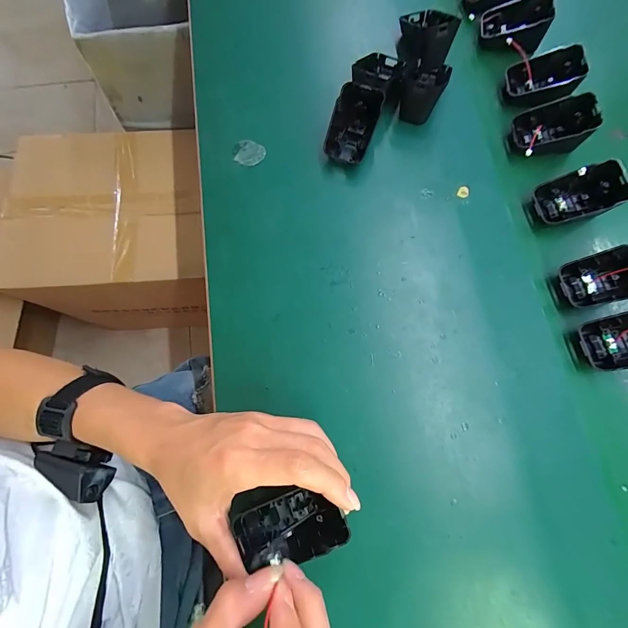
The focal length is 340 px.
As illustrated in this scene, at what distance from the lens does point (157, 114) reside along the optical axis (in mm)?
739

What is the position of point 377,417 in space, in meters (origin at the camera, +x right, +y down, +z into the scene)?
(0.053, 0.087, 0.281)

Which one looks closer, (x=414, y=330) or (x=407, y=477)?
(x=407, y=477)

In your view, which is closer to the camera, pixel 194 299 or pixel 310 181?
pixel 310 181

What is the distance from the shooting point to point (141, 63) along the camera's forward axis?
2.088 feet

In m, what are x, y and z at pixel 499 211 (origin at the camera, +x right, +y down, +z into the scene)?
(0.185, -0.103, 0.336)

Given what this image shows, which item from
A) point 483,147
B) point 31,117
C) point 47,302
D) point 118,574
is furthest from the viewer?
point 31,117

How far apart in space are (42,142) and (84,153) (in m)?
0.09

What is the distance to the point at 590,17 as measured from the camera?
1.23 m

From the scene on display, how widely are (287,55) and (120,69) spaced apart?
1.107 ft

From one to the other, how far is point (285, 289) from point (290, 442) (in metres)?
0.14

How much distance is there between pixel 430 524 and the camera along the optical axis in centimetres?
25.8

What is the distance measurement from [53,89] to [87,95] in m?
0.13

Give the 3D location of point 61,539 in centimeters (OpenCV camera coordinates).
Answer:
(-20.9, 18.6, 27.9)

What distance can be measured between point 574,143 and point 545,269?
13.6 centimetres

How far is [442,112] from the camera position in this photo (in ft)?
1.18

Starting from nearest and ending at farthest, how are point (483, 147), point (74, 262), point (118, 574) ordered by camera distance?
1. point (118, 574)
2. point (483, 147)
3. point (74, 262)

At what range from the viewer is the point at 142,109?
73.0cm

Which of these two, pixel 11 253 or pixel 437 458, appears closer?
pixel 437 458

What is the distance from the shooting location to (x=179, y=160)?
776mm

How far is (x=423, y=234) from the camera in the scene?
0.32 metres

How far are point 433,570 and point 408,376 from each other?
143mm

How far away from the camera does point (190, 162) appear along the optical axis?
2.495ft
